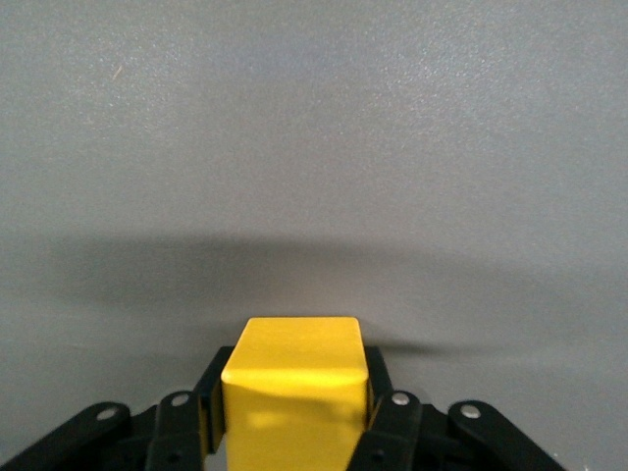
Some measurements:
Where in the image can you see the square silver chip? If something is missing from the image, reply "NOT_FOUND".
NOT_FOUND

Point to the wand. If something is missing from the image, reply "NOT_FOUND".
NOT_FOUND

Distance from the surface at <128, 171> to the surface at <610, 212>?
The surface at <610, 212> and the surface at <128, 171> sit about 8.3 in from each other.

How much farther than the block at <294, 387> is the surface at <570, 413> from the camera? If something is missing from the image, reply "NOT_FOUND".
Seen from the camera, the surface at <570, 413> lies further off than the block at <294, 387> by about 2.1 in.

From this vantage point, how far off is the surface at <19, 431>?
The estimated depth of the surface at <19, 431> from the camera is 7.4 in.

